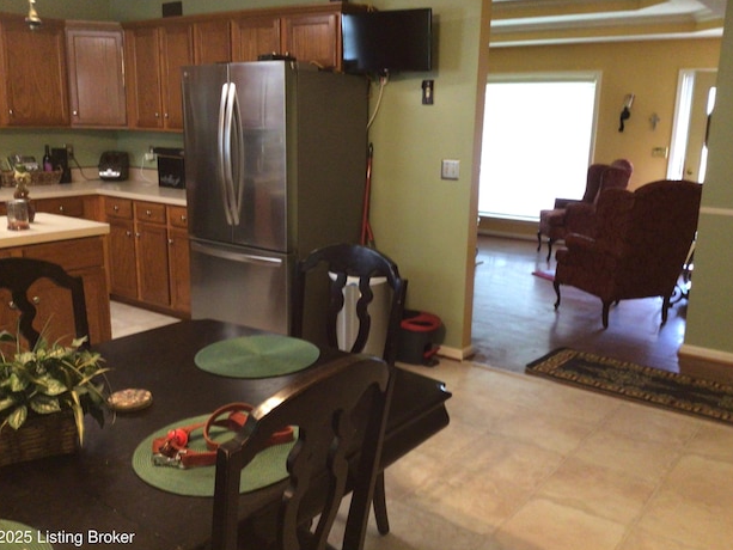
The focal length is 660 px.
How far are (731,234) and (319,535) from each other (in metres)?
3.68

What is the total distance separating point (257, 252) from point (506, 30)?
5.34 metres

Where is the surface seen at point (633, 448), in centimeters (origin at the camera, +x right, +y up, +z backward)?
(122, -79, -301)

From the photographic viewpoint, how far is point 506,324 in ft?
16.1

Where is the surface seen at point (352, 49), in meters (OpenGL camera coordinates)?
(-0.08, 1.33, -3.90)

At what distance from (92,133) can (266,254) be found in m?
2.83

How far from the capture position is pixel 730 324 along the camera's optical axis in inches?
161

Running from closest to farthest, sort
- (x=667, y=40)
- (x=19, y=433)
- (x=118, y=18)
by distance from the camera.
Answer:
(x=19, y=433) < (x=118, y=18) < (x=667, y=40)

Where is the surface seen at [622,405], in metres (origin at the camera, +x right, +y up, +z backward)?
(1.34, -0.69, -3.46)

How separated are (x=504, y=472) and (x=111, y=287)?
3.69 meters

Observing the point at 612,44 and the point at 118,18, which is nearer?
the point at 118,18

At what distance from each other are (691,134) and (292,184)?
18.6 ft

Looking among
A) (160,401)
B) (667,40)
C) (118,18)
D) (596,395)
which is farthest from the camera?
(667,40)

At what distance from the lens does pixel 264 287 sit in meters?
3.99

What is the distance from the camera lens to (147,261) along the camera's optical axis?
4917 mm

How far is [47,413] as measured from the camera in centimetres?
126

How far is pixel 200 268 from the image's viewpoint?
434 cm

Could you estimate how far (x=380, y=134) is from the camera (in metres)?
4.16

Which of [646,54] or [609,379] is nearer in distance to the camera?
[609,379]

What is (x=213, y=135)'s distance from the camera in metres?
4.04

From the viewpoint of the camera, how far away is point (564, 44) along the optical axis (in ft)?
26.4

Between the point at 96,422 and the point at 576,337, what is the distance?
3.77 meters

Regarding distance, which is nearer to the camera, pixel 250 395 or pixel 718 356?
pixel 250 395
